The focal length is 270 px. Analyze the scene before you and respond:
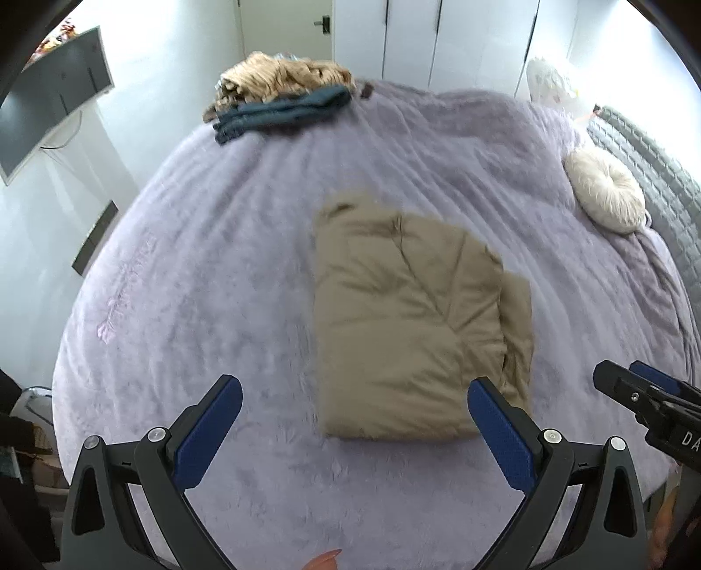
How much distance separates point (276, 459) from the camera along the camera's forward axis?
31.6 centimetres

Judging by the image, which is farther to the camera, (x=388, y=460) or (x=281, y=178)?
(x=281, y=178)

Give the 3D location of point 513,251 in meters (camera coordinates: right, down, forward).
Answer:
(0.369, -0.111, 0.544)

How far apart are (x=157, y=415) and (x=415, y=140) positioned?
94.4cm

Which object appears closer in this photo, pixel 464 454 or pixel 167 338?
pixel 464 454

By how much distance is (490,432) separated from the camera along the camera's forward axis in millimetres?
87

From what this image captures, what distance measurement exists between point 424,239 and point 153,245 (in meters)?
0.545

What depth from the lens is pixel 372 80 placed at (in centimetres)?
102.5

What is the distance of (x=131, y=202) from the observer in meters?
1.112

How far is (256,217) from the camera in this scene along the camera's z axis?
52.5 cm

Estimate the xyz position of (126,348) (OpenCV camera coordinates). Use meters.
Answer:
(-0.420, 0.089, 0.368)

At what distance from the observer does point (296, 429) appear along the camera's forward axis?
1.115 feet

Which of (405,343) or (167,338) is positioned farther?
(167,338)

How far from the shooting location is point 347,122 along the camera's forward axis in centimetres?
72.5

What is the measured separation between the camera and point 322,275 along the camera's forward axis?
367mm

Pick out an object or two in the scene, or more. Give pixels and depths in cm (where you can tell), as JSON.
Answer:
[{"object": "grey quilted headboard", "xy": [657, 162]}, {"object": "folded dark teal garment", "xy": [280, 114], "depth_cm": 66.3}, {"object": "tan garment", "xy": [407, 319], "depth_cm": 30.4}, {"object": "round cream cushion", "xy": [606, 188]}, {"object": "beige patterned cloth", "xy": [275, 79], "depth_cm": 71.3}, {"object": "lilac fleece bed cover", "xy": [210, 272], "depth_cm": 45.3}]

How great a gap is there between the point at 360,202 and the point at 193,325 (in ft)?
1.120

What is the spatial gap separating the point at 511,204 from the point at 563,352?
40.6 centimetres
